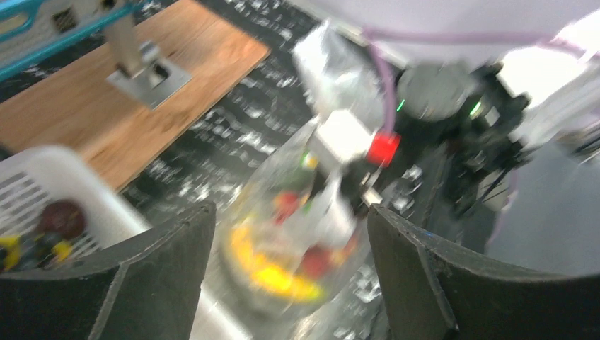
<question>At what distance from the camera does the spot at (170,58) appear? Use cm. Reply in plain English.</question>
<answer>Along the camera's viewing axis, the spot at (170,58) is 56.6 centimetres out.</answer>
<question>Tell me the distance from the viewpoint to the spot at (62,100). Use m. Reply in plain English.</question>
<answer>Looking through the camera, the spot at (62,100) is about 0.479 metres away.</answer>
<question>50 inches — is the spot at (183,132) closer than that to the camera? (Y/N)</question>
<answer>Y.</answer>
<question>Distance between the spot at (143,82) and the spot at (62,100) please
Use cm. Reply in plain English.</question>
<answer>The spot at (143,82) and the spot at (62,100) sit about 12.4 centimetres from each other.</answer>
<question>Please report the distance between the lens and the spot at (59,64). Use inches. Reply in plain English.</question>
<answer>From the lens, the spot at (59,64) is about 20.3 inches away.</answer>
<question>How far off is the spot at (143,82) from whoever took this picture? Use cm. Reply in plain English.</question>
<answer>The estimated depth of the spot at (143,82) from the camera is 51.3 centimetres.</answer>
